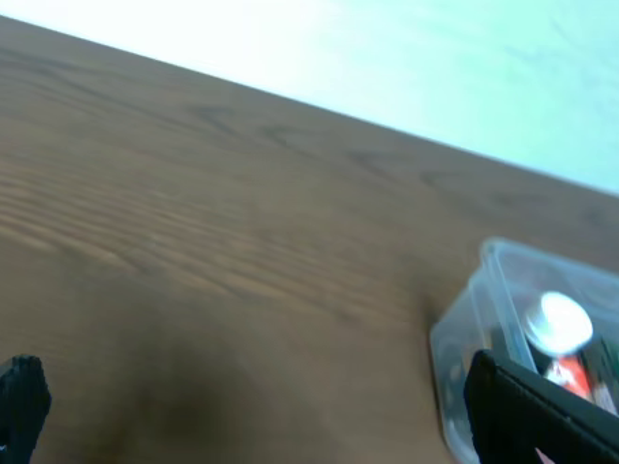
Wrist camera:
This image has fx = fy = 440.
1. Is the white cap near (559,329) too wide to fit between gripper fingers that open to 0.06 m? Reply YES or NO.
NO.
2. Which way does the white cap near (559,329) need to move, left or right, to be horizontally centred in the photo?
Left.
